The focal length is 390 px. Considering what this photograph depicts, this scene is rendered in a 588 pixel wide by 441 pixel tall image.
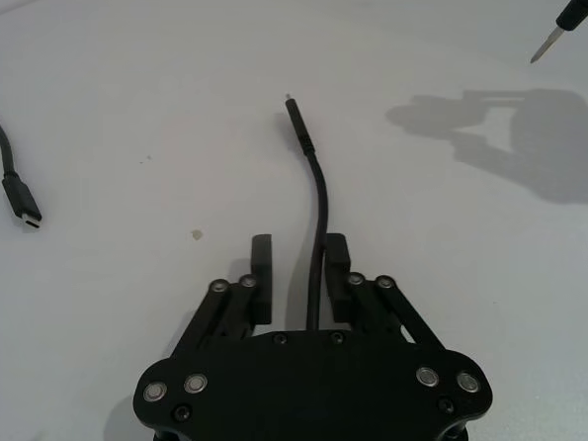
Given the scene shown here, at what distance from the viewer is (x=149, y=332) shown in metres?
0.156

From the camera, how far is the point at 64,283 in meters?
0.170

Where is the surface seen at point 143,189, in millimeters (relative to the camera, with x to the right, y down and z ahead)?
(-79, -16, 203)

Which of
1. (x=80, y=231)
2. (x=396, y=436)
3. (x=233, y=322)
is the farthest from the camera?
(x=80, y=231)

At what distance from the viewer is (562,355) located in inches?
5.83

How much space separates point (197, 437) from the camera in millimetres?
85

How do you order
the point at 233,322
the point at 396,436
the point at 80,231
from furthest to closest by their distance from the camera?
1. the point at 80,231
2. the point at 233,322
3. the point at 396,436

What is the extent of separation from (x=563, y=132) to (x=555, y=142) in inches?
0.48

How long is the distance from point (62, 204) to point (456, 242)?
0.196 metres

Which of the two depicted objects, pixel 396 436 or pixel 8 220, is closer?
pixel 396 436

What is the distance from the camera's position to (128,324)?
158mm

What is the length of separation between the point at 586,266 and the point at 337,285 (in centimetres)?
11.2

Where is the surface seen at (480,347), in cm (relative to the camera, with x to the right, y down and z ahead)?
(7.2, 4.9, 15.0)

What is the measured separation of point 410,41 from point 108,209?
0.787ft

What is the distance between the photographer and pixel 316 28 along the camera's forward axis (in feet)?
1.013

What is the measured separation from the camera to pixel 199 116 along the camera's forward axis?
23.9 centimetres

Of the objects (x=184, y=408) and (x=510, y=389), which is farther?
(x=510, y=389)

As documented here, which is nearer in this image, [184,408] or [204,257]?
[184,408]

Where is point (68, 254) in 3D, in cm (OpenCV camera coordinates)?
(-10.6, 1.6, 17.9)

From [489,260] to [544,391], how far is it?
55 millimetres

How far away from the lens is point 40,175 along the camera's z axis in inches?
8.28

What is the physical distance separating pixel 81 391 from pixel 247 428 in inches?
3.55

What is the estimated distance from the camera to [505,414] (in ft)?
0.448
